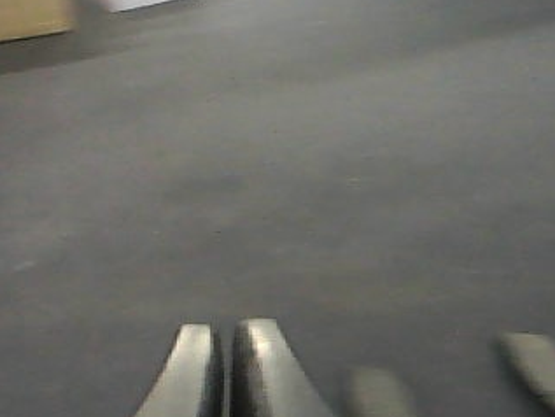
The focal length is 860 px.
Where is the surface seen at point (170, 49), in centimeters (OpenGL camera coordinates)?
(-13.1, 19.5, -104.7)

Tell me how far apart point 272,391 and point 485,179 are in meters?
0.642

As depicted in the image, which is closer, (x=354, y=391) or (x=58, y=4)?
(x=354, y=391)

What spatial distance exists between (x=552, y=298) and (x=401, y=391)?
145 mm

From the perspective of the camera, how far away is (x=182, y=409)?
0.329ft

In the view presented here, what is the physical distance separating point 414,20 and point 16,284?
0.659 m

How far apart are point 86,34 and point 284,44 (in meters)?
0.272

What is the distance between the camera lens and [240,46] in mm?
1039

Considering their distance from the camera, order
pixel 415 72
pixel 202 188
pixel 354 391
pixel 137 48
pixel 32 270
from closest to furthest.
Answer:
pixel 354 391
pixel 32 270
pixel 202 188
pixel 415 72
pixel 137 48

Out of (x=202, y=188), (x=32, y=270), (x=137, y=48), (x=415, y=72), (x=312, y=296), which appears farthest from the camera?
(x=137, y=48)

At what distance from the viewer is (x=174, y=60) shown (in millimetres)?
1015

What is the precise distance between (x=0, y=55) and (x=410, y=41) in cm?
50.8

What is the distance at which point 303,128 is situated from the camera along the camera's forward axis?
0.826 m

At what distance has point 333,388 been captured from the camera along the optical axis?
0.515 m

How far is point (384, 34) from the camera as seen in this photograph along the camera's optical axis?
3.439 feet

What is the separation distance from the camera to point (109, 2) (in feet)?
3.968

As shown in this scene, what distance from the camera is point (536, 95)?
864mm

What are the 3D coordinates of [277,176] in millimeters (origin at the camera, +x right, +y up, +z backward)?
(0, 28, -745)

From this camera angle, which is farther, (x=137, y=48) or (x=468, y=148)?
(x=137, y=48)

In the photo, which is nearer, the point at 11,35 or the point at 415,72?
the point at 415,72

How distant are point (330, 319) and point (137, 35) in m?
0.645

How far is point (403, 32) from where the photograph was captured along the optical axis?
1051 mm

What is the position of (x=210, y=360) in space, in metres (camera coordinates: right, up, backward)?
(-0.009, -0.020, -0.114)
